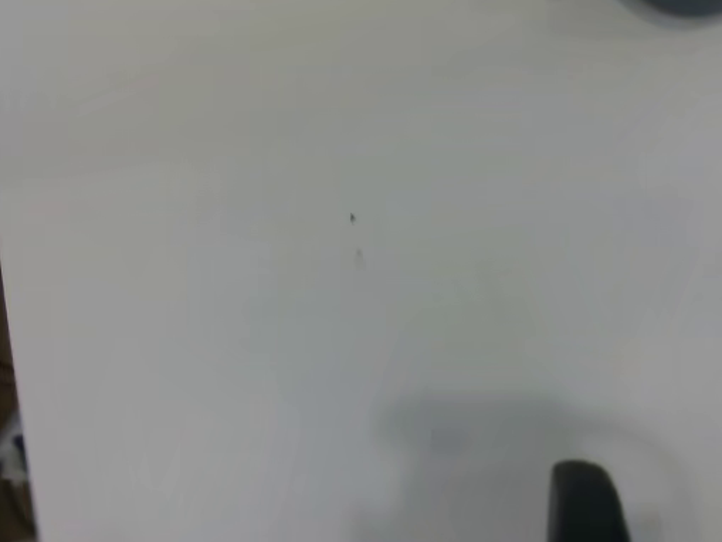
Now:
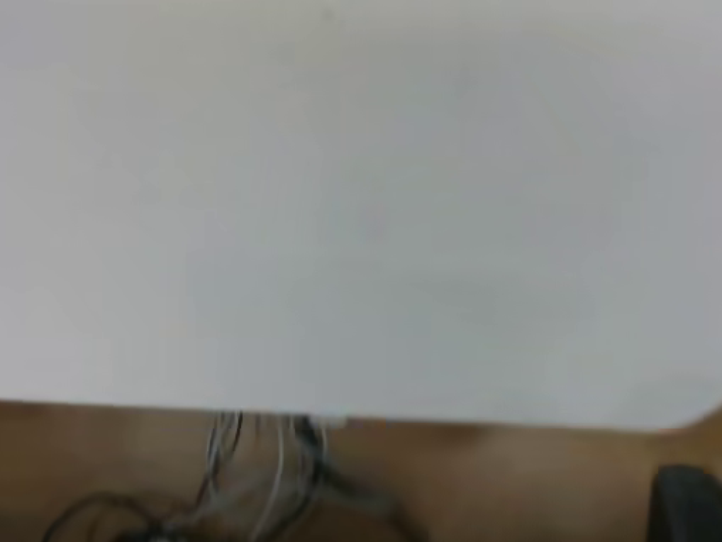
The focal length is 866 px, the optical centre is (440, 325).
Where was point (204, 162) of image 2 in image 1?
[278, 417]
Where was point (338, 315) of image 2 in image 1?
[431, 533]
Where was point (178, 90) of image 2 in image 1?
[239, 356]
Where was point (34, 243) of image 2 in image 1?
[148, 527]
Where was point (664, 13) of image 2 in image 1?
[666, 174]
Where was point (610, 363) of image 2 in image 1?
[699, 525]
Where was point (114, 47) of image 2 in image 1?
[175, 332]
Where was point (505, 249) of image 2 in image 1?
[571, 435]
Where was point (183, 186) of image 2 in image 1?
[265, 444]
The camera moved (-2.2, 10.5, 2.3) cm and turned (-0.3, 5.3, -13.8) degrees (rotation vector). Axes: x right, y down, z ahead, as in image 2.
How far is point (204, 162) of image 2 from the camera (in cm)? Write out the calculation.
In image 1: (278, 417)
Lens distortion: small
Without the rotation = (278, 417) rotated by (0.3, -5.3, 13.8) degrees = (177, 363)
Disparity in y = 363 - 162 = 201 px
Pixels from centre = 363 - 325 = 38 px
Depth = (focal length * move down - pixels from centre * move ahead) / disparity = (866 * 10.5 - 38 * 2.3) / 201 = (9093 - 87.4) / 201 = 9005.6 / 201 = 44.8 cm
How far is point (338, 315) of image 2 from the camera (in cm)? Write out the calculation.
In image 1: (431, 533)
Lens distortion: small
Without the rotation = (431, 533) rotated by (0.3, -5.3, 13.8) degrees = (302, 512)
Disparity in y = 512 - 315 = 197 px
Pixels from centre = 512 - 325 = 187 px
Depth = (focal length * move down - pixels from centre * move ahead) / disparity = (866 * 10.5 - 187 * 2.3) / 197 = (9093 - 430.1) / 197 = 8662.9 / 197 = 44.0 cm
